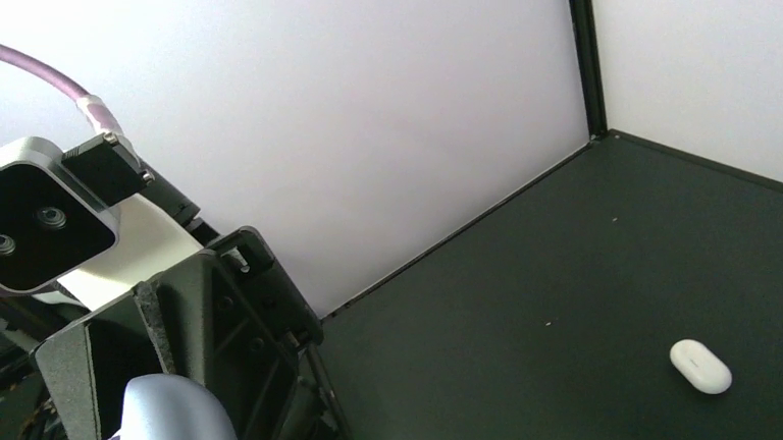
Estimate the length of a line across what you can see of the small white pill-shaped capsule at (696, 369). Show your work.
True span ≈ 3.9 cm
Opposite edges: (687, 379), (713, 354)
Span in pixels = √((713 − 687)² + (379 − 354)²) = 36 px
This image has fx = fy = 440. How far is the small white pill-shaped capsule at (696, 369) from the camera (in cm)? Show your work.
Distance = focal length × true span / span in pixels = 440 × 3.9 / 36 = 47.7 cm
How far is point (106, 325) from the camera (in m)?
0.165
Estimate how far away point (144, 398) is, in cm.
10.9
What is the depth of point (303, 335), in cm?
20.6
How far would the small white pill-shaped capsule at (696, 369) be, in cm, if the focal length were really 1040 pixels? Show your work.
Distance = focal length × true span / span in pixels = 1040 × 3.9 / 36 = 112.7 cm
